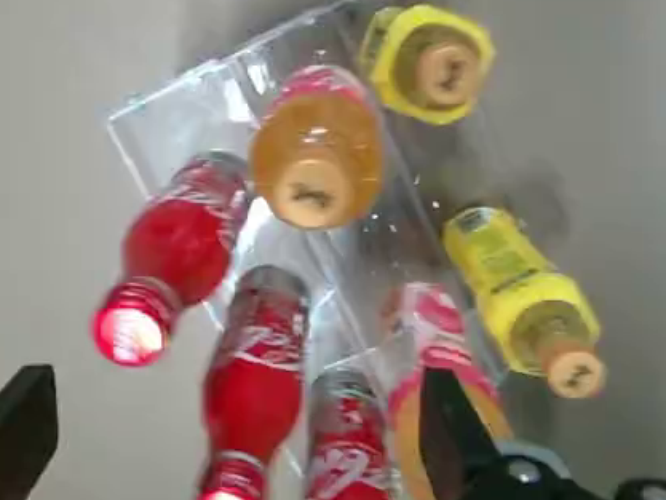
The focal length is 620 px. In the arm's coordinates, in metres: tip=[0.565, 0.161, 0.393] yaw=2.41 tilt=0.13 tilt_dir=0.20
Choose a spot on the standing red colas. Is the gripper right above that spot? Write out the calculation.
Standing red colas: pixel (254, 377)
Where the gripper would land: (308, 131)
Error right in the image: about -0.014 m
Error up in the image: about -0.074 m
Image right, in the arm's axes = (cos(yaw), sin(yaw)) = (cos(2.41), sin(2.41)) = (-0.744, 0.668)
Image up, in the arm's axes = (-sin(yaw), cos(yaw)) = (-0.668, -0.744)
Move = error right * image right + error up * image up = -0.014 * (-0.744, 0.668) + (-0.074) * (-0.668, -0.744) = (0.060, 0.046) m
Target = tip + move = (0.565, 0.161) + (0.060, 0.046) = (0.625, 0.207) m
Distance to move = sqrt(0.060^2 + 0.046^2) = 0.076 m
Lined up (within 0.02 m)? 0.076 >= 0.02, so no
